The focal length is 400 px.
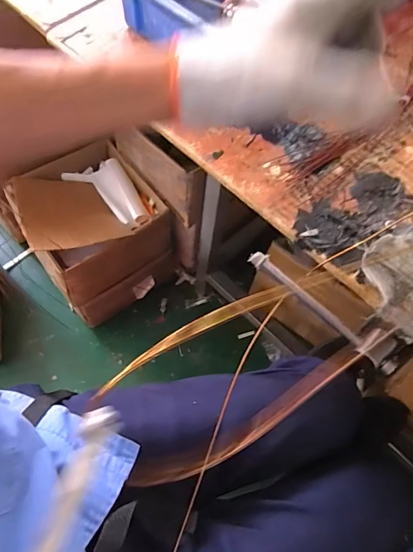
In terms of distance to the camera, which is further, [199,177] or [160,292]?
[160,292]

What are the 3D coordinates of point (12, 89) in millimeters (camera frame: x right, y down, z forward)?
(-139, -132, 281)

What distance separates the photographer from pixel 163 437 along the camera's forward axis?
46.2cm

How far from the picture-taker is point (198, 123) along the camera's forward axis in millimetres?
292

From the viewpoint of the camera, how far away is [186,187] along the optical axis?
0.88m

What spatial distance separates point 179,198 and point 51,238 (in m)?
0.31

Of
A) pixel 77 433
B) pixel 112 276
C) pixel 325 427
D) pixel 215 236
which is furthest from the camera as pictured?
pixel 215 236

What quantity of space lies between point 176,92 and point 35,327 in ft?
3.31

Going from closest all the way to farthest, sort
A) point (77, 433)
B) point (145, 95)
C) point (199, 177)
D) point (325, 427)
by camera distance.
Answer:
point (145, 95), point (77, 433), point (325, 427), point (199, 177)

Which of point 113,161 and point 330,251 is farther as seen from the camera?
point 113,161

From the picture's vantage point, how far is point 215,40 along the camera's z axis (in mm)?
284

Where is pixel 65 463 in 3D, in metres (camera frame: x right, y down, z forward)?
(-0.151, 0.199, 0.402)

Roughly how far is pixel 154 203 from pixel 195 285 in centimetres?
33.7

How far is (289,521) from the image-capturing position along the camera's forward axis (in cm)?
44.6

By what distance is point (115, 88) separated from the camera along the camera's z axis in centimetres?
28.6

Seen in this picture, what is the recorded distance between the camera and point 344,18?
0.30 metres

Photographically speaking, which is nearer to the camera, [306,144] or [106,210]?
[306,144]

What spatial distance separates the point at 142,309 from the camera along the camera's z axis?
1.25 m

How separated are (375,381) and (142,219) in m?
0.79

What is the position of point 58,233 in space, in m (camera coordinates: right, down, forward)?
(-0.354, -0.099, 0.926)

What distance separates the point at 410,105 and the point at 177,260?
837 millimetres

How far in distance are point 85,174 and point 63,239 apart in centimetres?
29.0

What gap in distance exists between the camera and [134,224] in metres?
1.02
